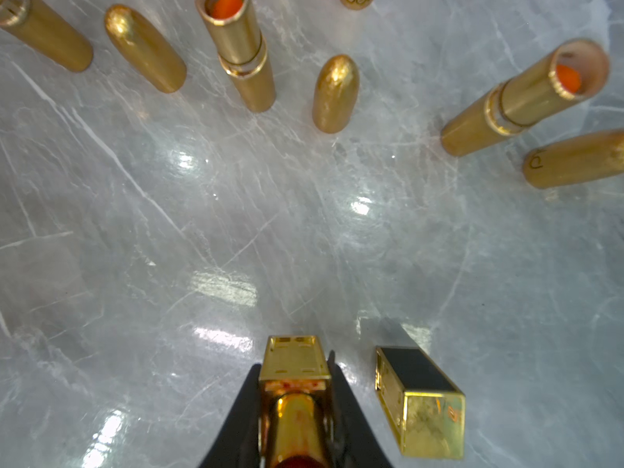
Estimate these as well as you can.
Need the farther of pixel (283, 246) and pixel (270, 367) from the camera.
Pixel (283, 246)
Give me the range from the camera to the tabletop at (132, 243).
Roughly 133 mm
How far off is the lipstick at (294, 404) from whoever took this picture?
Roughly 72 mm
